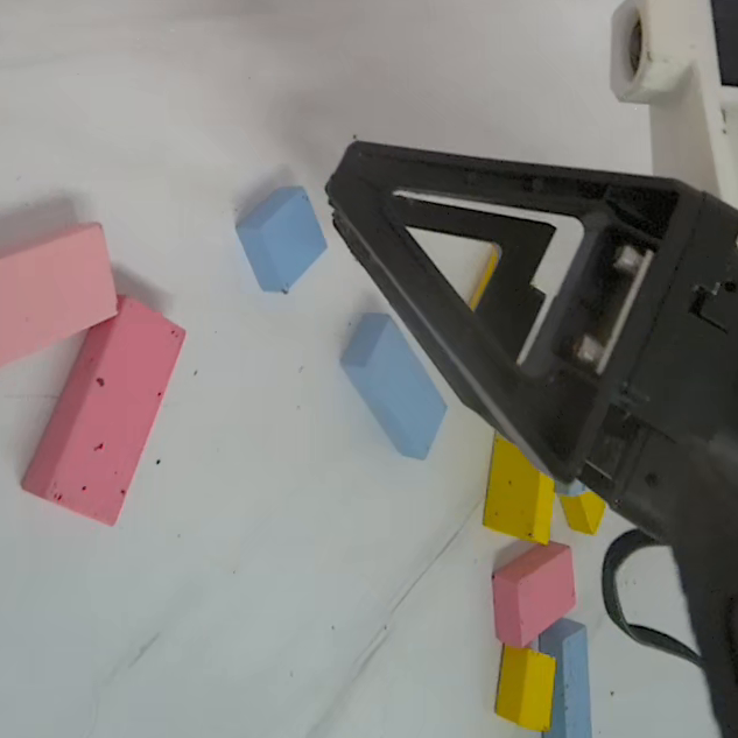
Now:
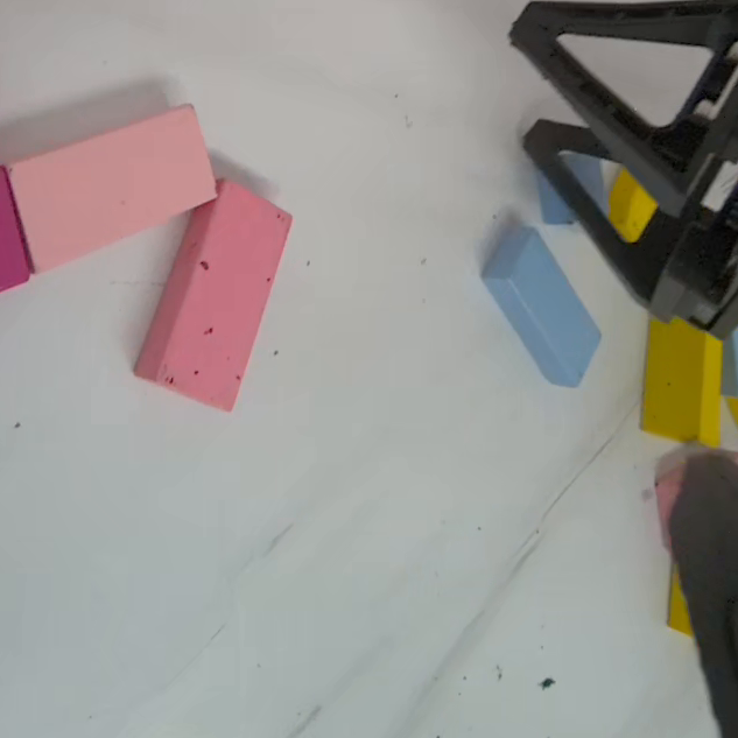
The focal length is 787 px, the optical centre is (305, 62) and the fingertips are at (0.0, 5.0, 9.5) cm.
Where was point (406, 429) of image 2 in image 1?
[273, 532]
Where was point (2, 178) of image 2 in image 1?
out of view
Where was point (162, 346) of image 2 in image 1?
[53, 463]
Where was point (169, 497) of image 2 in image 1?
[47, 610]
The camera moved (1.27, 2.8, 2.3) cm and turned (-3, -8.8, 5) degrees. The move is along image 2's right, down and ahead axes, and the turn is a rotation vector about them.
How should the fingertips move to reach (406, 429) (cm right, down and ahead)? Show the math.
Same point in image 1: (273, 532)
Lens distortion: small, but non-square pixels can throw off triangulation
Depth: about 29.2 cm
Right of the camera: about 3.8 cm
Down from the camera: about 12.8 cm
From the fingertips = (right, down, depth) - fingertips = (3.8, 12.8, 29.2) - (0.0, 5.0, 9.5) = (3.8, 7.8, 19.7) cm
Is that point where the fingertips would close? no
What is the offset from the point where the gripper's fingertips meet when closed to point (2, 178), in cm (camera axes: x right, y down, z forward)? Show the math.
Same point in image 1: out of view, so can't triangulate
Depth: about 20.8 cm
Right of the camera: about -8.0 cm
Down from the camera: about 2.9 cm
From the fingertips = (right, down, depth) - fingertips = (-8.0, 2.9, 20.8) - (0.0, 5.0, 9.5) = (-8.0, -2.1, 11.3) cm
Is that point where the fingertips would close? no
